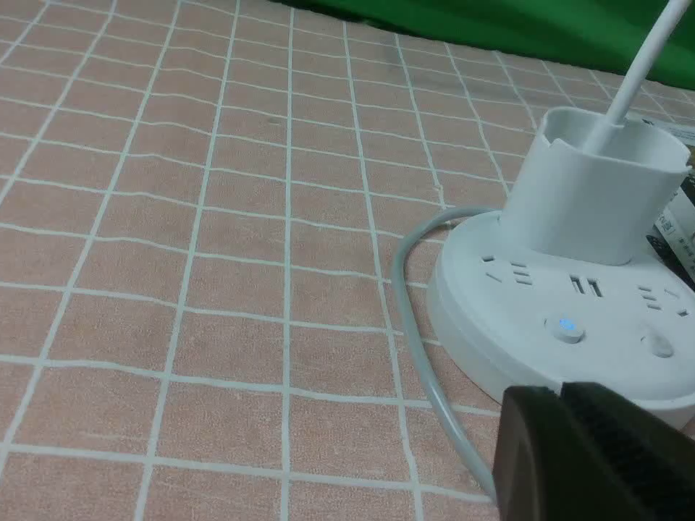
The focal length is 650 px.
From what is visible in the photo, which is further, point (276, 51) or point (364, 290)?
point (276, 51)

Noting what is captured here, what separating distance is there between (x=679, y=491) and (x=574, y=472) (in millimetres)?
13

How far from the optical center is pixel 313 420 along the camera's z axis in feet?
0.860

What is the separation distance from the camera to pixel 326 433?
0.258 meters

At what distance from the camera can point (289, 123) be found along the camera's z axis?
17.77 inches

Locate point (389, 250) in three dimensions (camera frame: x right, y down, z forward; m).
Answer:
(0.023, -0.005, 0.360)

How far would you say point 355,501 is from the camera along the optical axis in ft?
0.782

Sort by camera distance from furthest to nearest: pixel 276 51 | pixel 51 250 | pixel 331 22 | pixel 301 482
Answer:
pixel 331 22 > pixel 276 51 > pixel 51 250 > pixel 301 482

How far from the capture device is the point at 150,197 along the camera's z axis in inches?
13.95

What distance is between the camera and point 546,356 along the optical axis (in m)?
0.274

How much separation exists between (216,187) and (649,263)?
236 mm

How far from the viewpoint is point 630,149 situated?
0.334m

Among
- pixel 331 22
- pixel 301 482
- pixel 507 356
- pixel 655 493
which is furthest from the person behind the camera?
pixel 331 22

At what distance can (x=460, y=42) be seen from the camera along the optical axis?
629 mm

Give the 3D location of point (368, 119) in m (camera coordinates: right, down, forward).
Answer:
(0.015, -0.102, 0.478)

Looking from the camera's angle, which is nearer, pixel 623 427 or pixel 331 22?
pixel 623 427

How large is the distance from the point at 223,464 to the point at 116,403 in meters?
0.049

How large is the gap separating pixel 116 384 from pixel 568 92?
0.481 m

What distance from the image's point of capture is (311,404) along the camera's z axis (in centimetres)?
26.8

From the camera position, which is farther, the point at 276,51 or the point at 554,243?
the point at 276,51

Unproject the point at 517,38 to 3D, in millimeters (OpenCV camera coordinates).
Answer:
(158, -207, 626)

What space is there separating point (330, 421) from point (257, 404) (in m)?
0.030

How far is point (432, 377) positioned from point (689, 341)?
0.115 m
